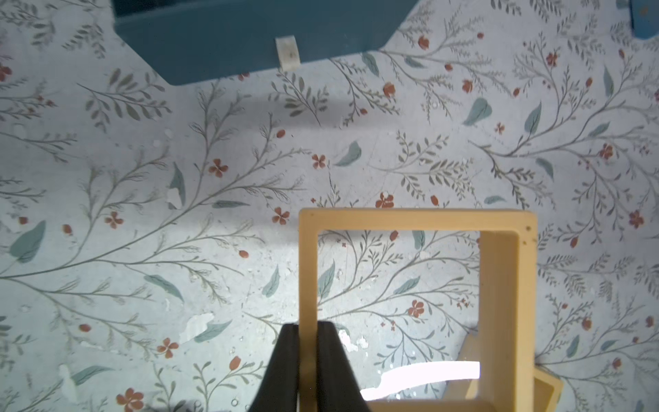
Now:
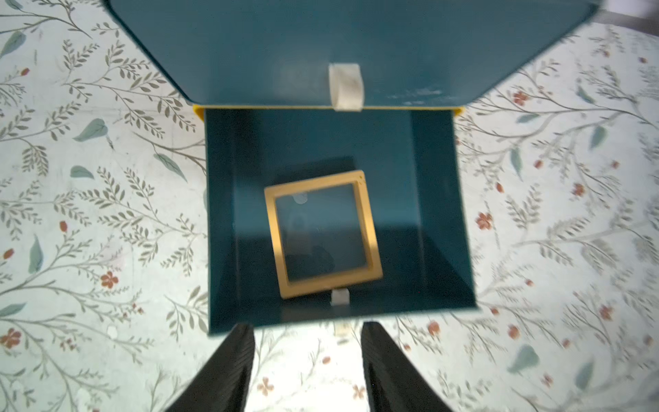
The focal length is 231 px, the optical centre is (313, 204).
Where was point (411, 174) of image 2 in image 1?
out of view
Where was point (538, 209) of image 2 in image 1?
out of view
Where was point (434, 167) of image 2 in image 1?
out of view
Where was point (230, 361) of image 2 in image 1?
on the gripper
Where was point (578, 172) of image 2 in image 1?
out of view
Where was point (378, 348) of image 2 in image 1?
on the gripper
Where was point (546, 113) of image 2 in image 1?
out of view
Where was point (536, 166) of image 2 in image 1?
out of view
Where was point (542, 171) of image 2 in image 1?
out of view
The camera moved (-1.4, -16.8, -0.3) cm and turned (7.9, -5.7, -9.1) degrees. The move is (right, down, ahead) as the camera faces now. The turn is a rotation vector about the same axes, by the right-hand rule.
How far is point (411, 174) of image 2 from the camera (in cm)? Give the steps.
Match in image 1: out of view, so can't triangulate
Depth ≈ 22.1 cm
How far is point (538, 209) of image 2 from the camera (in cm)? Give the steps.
Match in image 1: out of view, so can't triangulate
Depth ≈ 22.4 cm
